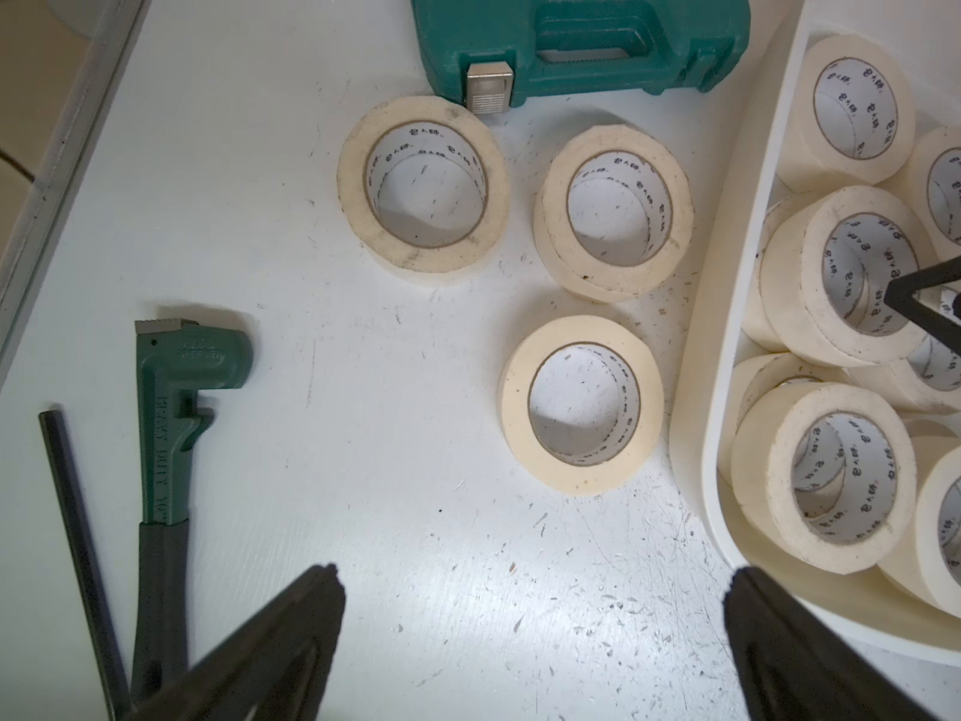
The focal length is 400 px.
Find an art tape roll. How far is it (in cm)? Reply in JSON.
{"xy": [583, 366], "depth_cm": 31.4}
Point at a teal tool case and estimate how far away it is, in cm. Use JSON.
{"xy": [575, 46], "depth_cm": 31.4}
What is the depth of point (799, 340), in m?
0.28
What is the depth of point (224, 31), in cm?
28.4
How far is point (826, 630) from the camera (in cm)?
7.2
